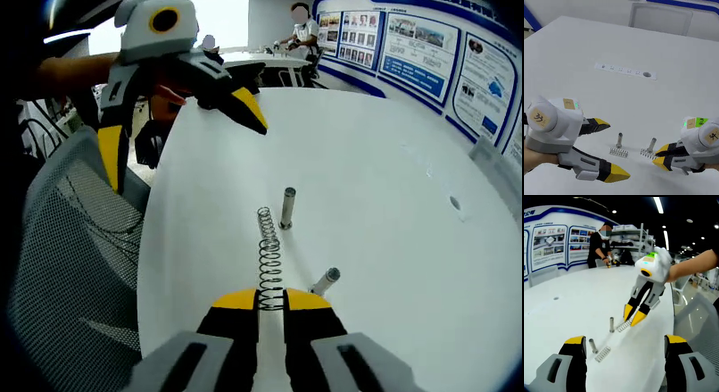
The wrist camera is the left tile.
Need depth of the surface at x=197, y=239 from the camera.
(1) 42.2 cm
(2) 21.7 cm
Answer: (2) 21.7 cm
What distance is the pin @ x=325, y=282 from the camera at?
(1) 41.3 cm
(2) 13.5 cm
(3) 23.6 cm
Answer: (2) 13.5 cm
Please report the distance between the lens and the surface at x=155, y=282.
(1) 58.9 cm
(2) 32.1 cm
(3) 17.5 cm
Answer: (3) 17.5 cm
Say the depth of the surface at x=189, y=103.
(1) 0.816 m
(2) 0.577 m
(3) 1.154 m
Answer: (2) 0.577 m
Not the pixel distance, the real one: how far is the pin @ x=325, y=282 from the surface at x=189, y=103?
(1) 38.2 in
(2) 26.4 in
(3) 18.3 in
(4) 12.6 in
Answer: (2) 26.4 in
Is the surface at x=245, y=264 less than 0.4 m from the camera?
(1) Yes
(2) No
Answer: (1) Yes
